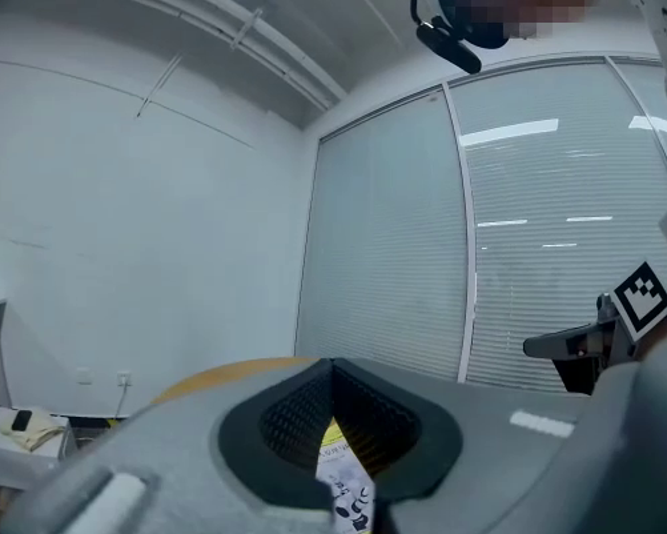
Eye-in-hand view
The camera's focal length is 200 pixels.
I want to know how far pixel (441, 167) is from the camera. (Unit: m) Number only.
0.914
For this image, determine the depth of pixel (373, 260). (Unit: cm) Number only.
111.3
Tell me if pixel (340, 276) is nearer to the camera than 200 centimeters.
Yes.
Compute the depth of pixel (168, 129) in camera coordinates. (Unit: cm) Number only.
96.7
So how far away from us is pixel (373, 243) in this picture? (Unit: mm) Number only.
1130
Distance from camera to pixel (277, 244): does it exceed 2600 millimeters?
No.
